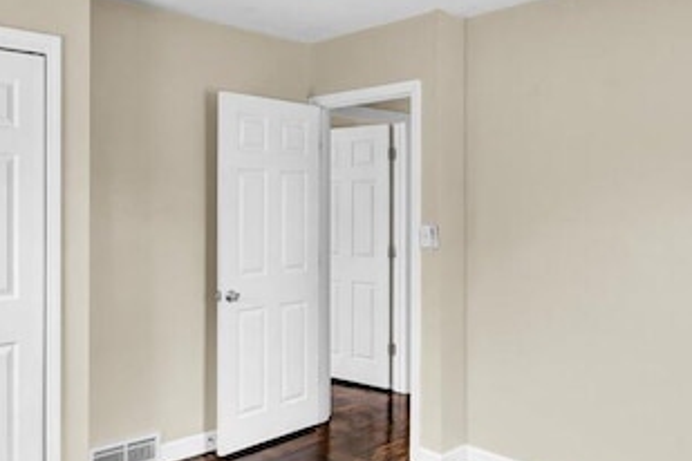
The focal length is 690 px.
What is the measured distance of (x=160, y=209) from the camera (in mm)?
3722

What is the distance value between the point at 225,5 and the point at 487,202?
5.79 feet

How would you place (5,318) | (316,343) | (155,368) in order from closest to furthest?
(5,318), (155,368), (316,343)

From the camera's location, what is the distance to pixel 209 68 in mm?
3913

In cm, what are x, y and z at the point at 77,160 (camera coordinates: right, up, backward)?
(-122, 32, -302)

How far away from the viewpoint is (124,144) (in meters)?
3.54

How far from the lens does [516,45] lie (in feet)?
12.0

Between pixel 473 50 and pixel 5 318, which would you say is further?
pixel 473 50

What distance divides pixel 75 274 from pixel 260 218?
1.27 metres

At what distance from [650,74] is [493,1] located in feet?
2.86

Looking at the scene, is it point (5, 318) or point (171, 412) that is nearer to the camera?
point (5, 318)

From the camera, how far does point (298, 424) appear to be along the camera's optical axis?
4294 mm

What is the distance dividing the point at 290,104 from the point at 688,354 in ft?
8.13

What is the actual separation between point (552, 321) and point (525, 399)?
0.45 metres

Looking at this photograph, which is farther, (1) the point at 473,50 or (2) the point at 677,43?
(1) the point at 473,50

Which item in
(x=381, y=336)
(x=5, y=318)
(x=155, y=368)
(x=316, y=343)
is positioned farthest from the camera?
(x=381, y=336)

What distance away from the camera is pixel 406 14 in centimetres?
379

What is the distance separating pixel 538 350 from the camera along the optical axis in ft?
11.8

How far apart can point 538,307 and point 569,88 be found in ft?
3.64

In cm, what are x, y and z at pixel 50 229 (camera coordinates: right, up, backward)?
(-130, 1, -293)

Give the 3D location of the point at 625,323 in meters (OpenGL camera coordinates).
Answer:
(1.29, -0.43, -3.29)

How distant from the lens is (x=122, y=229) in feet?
11.6

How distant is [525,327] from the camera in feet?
12.0
